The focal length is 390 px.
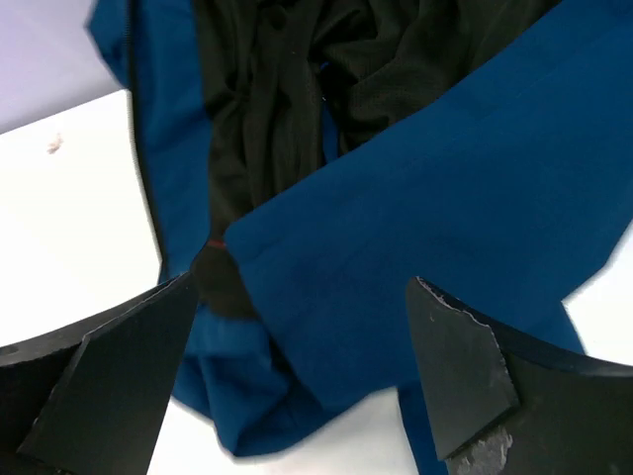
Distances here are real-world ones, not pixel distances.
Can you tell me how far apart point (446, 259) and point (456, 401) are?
5.35 inches

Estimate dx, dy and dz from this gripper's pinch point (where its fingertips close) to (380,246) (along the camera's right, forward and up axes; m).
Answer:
(0.044, 0.081, 0.015)

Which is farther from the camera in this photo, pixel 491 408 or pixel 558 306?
pixel 558 306

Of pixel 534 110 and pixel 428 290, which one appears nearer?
pixel 428 290

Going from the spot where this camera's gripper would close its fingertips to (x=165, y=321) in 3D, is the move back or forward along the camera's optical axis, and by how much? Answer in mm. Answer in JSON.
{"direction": "back", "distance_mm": 30}

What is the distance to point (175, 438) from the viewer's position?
34.2 centimetres

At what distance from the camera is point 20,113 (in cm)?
52.7

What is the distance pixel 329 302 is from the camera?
23.2 centimetres

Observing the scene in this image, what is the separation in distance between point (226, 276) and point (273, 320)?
52 millimetres

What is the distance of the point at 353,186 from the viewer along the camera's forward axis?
23.6 centimetres

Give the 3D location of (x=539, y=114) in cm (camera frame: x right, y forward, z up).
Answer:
(12.8, 22.1, 7.5)

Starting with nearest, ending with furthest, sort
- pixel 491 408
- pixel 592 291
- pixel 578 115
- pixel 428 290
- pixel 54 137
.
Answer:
pixel 491 408
pixel 428 290
pixel 578 115
pixel 592 291
pixel 54 137

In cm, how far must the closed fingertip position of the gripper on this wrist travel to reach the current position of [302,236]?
9.1

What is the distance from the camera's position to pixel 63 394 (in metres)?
0.071

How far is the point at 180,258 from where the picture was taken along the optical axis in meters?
0.313

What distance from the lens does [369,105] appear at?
259 millimetres

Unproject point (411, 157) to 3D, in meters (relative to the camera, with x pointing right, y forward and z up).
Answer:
(0.056, 0.229, 0.051)

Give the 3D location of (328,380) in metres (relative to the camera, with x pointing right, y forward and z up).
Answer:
(0.007, 0.235, -0.083)

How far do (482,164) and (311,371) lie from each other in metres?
0.157

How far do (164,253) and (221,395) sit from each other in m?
0.126

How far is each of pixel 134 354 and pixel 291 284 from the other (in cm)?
13.8

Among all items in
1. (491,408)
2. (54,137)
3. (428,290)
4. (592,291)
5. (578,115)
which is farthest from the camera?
(54,137)

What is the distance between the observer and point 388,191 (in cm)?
23.1

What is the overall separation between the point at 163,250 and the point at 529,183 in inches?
10.81

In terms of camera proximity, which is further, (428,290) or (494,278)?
(494,278)

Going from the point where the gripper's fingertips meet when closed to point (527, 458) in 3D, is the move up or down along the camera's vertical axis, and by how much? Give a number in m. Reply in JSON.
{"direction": "down", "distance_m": 0.024}

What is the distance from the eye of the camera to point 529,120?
0.221 meters
